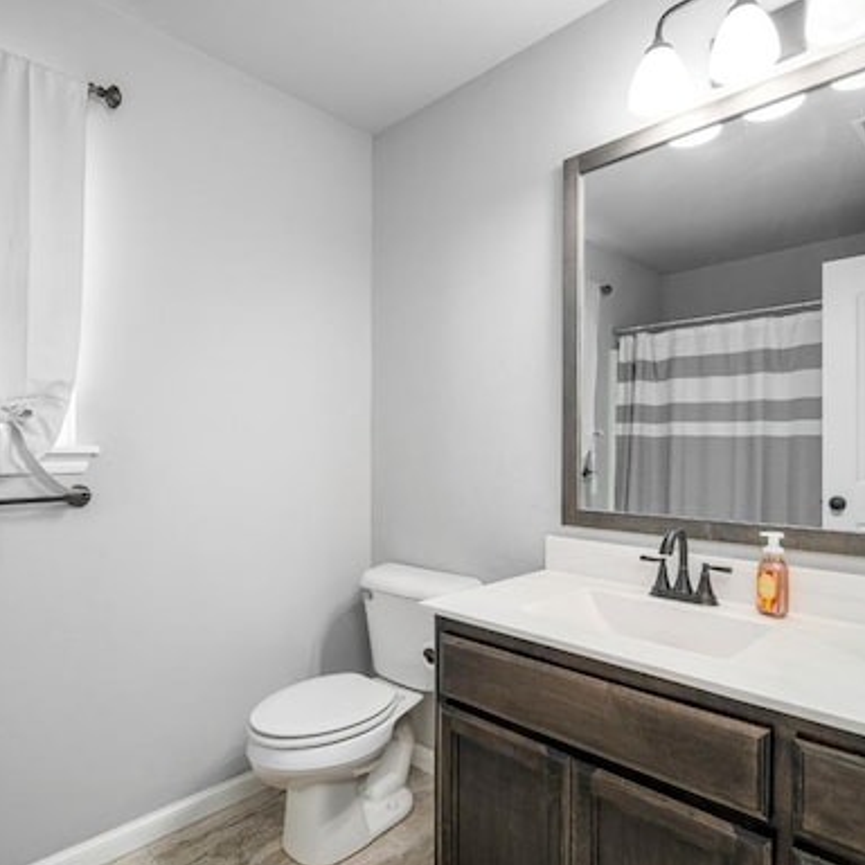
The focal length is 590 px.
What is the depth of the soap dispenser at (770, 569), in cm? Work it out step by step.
Opposite edges: (772, 530), (772, 618)
True size ≈ 19.7 cm
Apparent size = 618 - 530 = 88 px
Depth = focal length * true size / apparent size = 590 * 19.7 / 88 = 132.1 cm
